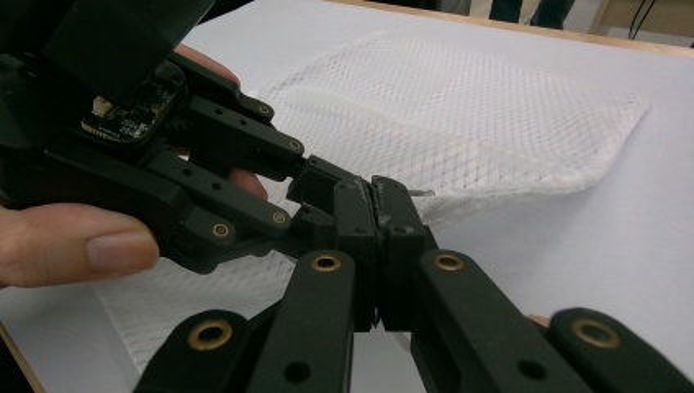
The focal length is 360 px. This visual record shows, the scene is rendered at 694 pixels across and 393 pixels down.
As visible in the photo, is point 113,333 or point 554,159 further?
point 554,159

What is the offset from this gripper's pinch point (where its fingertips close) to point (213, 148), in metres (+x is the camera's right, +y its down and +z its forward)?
(-0.063, -0.026, 0.034)

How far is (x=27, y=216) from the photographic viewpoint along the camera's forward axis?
98 mm

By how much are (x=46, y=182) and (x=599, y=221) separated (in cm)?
25.6

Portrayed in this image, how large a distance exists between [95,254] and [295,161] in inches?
3.12

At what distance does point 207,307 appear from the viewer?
187mm

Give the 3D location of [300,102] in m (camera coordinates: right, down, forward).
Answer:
(-0.042, -0.086, 0.327)

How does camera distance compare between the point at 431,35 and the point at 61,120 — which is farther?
the point at 431,35

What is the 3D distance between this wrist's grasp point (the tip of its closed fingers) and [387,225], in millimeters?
28

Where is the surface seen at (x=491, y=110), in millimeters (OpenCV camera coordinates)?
(122, -72, 297)

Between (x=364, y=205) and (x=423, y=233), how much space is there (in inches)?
0.74

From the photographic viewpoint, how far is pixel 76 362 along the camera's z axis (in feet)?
0.57

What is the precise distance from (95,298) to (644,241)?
1.008ft

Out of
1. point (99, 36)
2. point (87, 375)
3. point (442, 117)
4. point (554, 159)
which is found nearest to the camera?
point (99, 36)

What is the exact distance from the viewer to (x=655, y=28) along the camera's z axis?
1.12 metres

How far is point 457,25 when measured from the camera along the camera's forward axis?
1.438ft

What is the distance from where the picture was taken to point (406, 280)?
0.266 feet

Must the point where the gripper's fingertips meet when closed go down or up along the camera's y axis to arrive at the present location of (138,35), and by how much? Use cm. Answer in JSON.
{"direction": "up", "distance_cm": 5.0}

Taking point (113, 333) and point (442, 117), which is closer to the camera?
point (113, 333)

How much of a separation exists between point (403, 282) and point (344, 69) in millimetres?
327

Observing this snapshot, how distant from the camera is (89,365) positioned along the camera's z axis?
17.3 cm

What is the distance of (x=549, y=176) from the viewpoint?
23.4cm

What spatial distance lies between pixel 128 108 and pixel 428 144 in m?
0.20

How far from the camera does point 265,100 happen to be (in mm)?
333

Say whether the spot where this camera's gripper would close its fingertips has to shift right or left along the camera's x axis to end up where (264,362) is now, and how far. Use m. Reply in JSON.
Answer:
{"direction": "left", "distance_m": 0.020}

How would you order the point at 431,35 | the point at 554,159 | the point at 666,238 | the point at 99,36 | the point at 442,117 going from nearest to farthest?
the point at 99,36 → the point at 666,238 → the point at 554,159 → the point at 442,117 → the point at 431,35

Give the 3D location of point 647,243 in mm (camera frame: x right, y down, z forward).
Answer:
(164, 26, 192)
